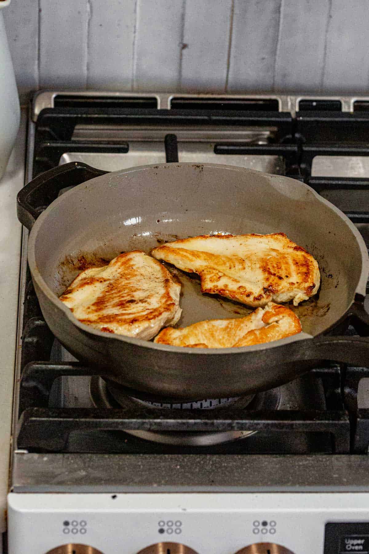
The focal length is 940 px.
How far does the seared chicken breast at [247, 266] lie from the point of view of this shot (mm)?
The camera is 763 millimeters from the seared chicken breast at [247, 266].
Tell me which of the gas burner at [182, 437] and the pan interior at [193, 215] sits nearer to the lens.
The gas burner is closer.
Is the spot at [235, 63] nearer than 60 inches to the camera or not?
yep
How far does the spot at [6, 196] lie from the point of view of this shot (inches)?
I'd say 34.9 inches.
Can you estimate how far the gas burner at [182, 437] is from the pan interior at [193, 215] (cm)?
22.9 centimeters
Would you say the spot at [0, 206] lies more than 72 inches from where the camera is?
nope
